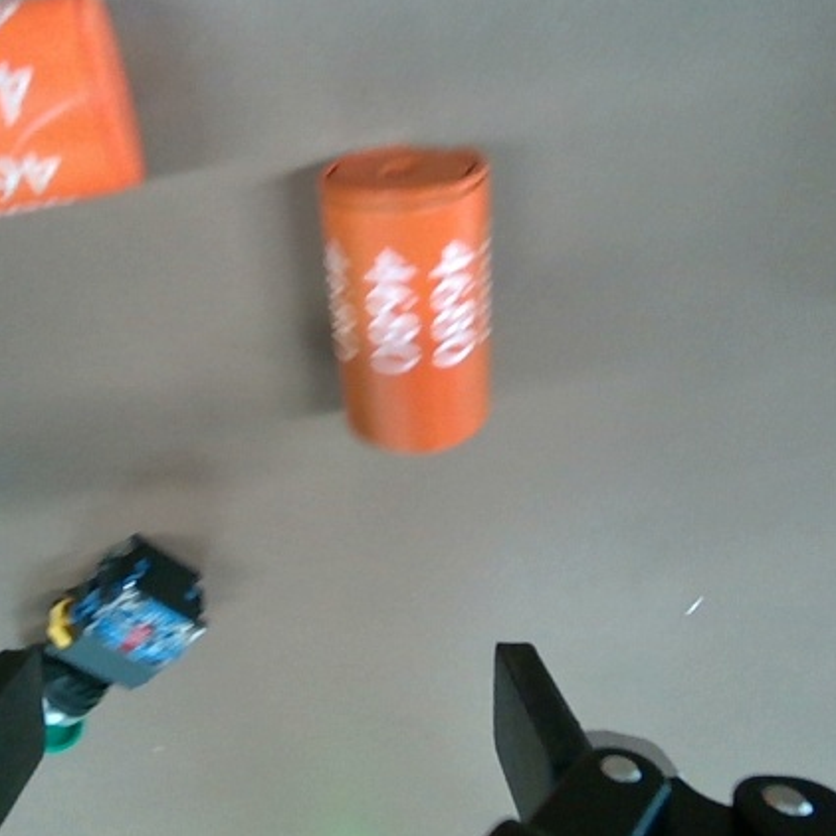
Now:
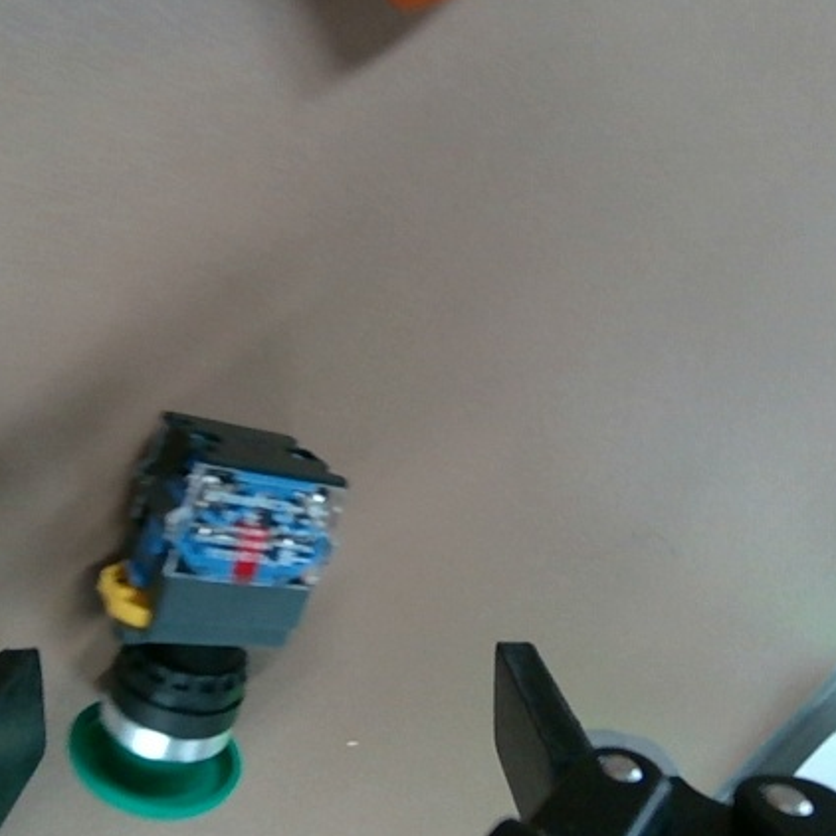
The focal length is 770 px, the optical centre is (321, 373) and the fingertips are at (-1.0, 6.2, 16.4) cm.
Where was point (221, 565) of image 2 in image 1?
[114, 641]
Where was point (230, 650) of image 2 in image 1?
[102, 680]
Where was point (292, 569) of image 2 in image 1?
[153, 657]
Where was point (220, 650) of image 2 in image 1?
[97, 677]
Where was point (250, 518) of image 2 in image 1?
[140, 625]
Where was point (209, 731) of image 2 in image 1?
[71, 713]
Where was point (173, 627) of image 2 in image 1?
[76, 656]
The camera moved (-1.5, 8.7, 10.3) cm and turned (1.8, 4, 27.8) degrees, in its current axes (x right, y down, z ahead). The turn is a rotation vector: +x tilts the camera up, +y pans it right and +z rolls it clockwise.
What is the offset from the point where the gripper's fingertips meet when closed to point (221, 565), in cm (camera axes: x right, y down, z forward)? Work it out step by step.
In image 1: (114, 641)
Lens distortion: small
Corrected for the turn = (114, 641) rotated by (-1.8, -4, -27.8) degrees = (215, 753)
Disparity in y = 753 - 565 = 188 px
Pixels from centre = 753 - 373 = 380 px
Depth = (focal length * move down - pixels from centre * move ahead) / disparity = (770 * 8.7 - 380 * 10.3) / 188 = (6699 - 3914) / 188 = 2785 / 188 = 14.8 cm
Right of the camera = (x - centre x) * depth / focal length = (221 - 321) * 14.8 / 770 = -1.9 cm
Down from the camera = (y - centre y) * depth / focal length = (565 - 373) * 14.8 / 770 = 3.7 cm
Offset = (right, down, depth) - fingertips = (-1.9, 3.7, 14.8) - (-1.0, 6.2, 16.4) = (-0.9, -2.5, -1.6) cm
Is that point where the fingertips would close? no
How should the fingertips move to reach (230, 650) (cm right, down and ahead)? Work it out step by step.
In image 1: (102, 680)
Lens distortion: small
Corrected for the turn = (102, 680) rotated by (-1.8, -4, -27.8) degrees = (222, 795)
Disparity in y = 795 - 650 = 145 px
Pixels from centre = 795 - 373 = 422 px
Depth = (focal length * move down - pixels from centre * move ahead) / disparity = (770 * 8.7 - 422 * 10.3) / 145 = (6699 - 4346.6) / 145 = 2352.4 / 145 = 16.2 cm
Right of the camera = (x - centre x) * depth / focal length = (230 - 321) * 16.2 / 770 = -1.9 cm
Down from the camera = (y - centre y) * depth / focal length = (650 - 373) * 16.2 / 770 = 5.8 cm
Offset = (right, down, depth) - fingertips = (-1.9, 5.8, 16.2) - (-1.0, 6.2, 16.4) = (-0.9, -0.4, -0.2) cm
Is that point where the fingertips would close? yes
